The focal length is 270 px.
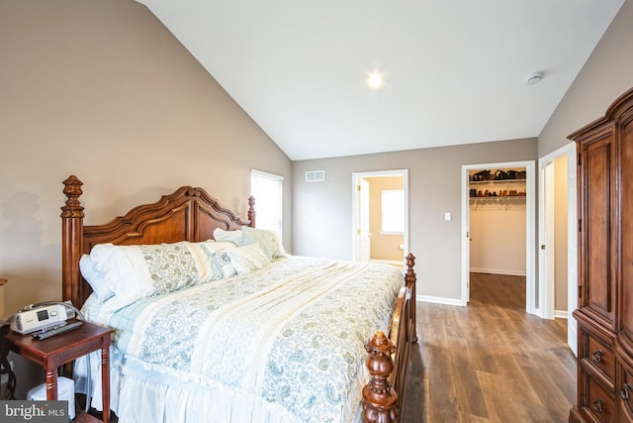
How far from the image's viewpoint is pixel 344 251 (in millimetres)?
4699

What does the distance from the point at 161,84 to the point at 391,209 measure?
18.0 ft

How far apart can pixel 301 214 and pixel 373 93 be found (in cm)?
249

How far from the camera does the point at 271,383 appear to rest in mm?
1154

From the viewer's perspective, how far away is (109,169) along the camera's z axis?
2287 mm

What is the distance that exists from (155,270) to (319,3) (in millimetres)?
2428

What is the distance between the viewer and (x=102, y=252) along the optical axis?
180cm

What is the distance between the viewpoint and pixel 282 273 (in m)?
2.39

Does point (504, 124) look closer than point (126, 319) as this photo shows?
No

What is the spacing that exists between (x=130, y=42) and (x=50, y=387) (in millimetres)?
2632

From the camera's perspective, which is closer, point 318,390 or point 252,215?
point 318,390

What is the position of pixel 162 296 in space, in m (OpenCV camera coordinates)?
(-1.01, 0.56, 1.80)

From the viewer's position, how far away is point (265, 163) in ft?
14.0

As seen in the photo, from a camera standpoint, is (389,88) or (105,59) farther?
(389,88)

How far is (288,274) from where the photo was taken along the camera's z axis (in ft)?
7.71

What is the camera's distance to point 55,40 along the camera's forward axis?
1966 millimetres

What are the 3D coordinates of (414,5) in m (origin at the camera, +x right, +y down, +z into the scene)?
(0.78, -1.63, 2.17)

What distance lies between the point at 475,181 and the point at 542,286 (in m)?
3.07

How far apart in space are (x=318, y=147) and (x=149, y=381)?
3727 millimetres

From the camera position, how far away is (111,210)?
7.54 ft

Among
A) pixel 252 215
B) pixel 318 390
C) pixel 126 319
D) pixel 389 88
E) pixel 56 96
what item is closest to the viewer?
pixel 318 390

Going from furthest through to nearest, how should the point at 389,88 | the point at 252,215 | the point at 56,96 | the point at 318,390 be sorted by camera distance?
the point at 252,215 > the point at 389,88 > the point at 56,96 > the point at 318,390

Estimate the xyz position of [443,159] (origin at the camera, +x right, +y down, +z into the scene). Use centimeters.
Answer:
(192, -78, 413)
